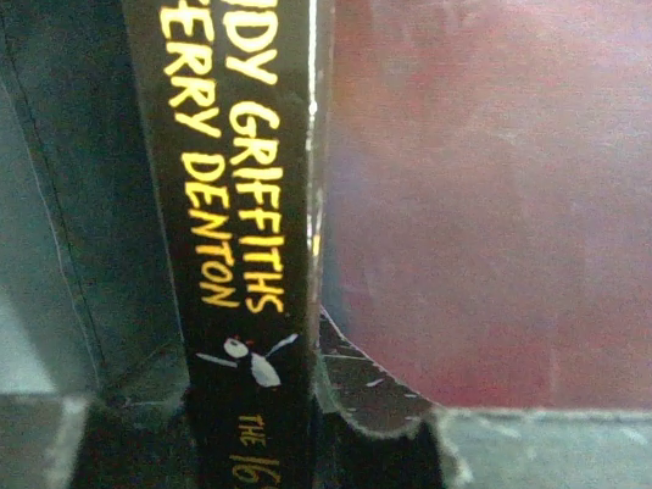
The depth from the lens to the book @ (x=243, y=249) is 7.0 cm.
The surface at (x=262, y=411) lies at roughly 8.4 cm from the camera.
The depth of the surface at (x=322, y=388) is 8.4 cm.
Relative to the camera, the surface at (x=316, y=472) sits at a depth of 9.3 cm.
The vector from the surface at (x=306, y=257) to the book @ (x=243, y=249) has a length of 0.9 cm.
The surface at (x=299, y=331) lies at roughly 7.7 cm from the camera.
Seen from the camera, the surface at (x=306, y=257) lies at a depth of 7.1 cm.
